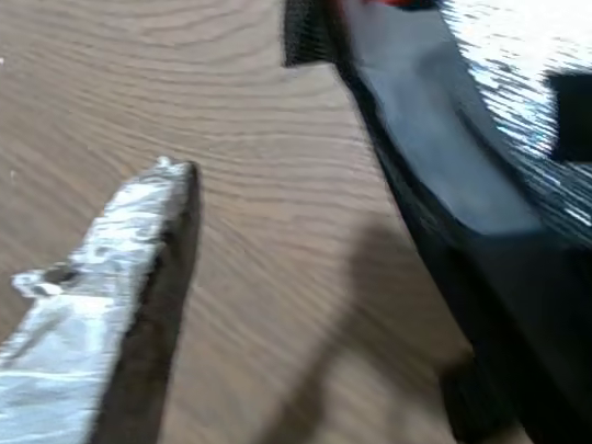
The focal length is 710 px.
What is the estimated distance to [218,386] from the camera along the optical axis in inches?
17.35

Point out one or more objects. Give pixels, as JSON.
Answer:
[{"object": "bag wall", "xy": [580, 346]}]

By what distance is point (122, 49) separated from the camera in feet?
1.40

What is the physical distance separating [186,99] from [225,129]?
0.03 metres

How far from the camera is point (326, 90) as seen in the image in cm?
37.4

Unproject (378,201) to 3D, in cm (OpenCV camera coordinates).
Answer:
(4.4, -1.1, 37.4)

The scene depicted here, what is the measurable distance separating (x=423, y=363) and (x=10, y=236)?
0.946 feet

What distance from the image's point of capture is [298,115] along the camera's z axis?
0.39 metres

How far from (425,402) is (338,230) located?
0.11 meters

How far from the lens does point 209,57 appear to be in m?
0.40

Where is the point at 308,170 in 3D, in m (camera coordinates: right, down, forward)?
(0.008, -0.028, 0.388)

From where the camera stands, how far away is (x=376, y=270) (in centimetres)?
38.2

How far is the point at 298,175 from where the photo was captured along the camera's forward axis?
392mm

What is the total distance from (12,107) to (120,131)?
0.270 feet

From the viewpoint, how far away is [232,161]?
407 mm
